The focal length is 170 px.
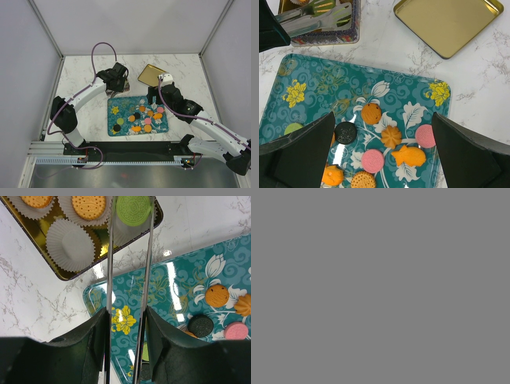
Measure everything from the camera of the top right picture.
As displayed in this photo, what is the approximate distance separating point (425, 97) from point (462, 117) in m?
0.081

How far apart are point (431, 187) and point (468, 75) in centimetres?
23.0

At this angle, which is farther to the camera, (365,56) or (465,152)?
(365,56)

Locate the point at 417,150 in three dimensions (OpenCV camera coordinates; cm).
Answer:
(6.0, 10.3, 31.9)

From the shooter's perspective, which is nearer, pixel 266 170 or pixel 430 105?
pixel 266 170

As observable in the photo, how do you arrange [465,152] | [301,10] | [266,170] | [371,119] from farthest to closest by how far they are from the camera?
[371,119]
[301,10]
[465,152]
[266,170]

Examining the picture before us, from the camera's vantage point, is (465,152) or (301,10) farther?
(301,10)

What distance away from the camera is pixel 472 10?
381 millimetres

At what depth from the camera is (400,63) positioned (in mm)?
377

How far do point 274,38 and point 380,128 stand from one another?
9.21 inches

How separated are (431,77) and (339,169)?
263mm

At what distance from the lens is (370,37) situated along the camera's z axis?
0.397 m

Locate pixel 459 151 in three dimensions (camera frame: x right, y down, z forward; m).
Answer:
(0.042, 0.032, 0.096)

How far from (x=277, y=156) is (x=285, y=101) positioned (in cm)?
36.0

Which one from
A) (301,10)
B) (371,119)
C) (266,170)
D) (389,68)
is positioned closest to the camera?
(266,170)

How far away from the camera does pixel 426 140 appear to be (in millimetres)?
331

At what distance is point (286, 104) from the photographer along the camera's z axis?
0.384 meters

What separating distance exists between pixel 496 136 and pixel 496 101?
0.229 ft

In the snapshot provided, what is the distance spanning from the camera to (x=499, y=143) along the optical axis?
8.3 centimetres

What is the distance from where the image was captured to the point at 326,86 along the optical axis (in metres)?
0.381

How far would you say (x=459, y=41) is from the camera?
1.214 feet

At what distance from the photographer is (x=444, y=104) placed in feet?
1.129

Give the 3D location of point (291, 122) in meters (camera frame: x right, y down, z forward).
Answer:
(-0.202, 0.062, 0.375)
